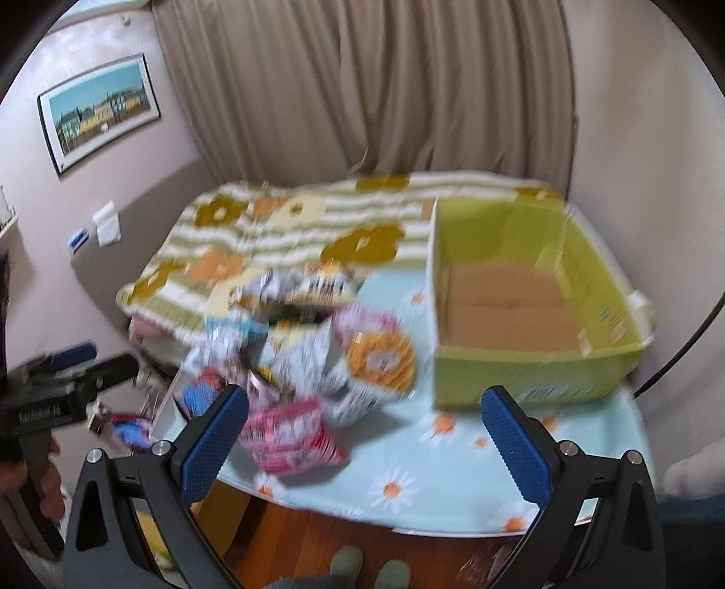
Which is more close to camera, the surface at <237, 272> or the open lime-green cardboard box at pixel <526, 299>?

open lime-green cardboard box at pixel <526, 299>

How far would I have to move to get from the open lime-green cardboard box at pixel <526, 299> to the surface at <398, 494> in a straight line in centimetres? No need to be exact. Leave out the unit.

35

Depth estimate for the surface at <285, 233>, please. Report lengths in centimetres. No need to be exact. Leave out the unit.

111

Tell me the distance from the viewpoint to the surface at <209, 417>. Report lengths in centimetres. No need to be exact. Leave out the unit.

9

The surface at <302, 170> closer than the surface at <432, 181>? True or false?

false

Figure out whether the surface at <368, 196> or the surface at <398, 494> is nearer the camera.

surface at <398, 494>

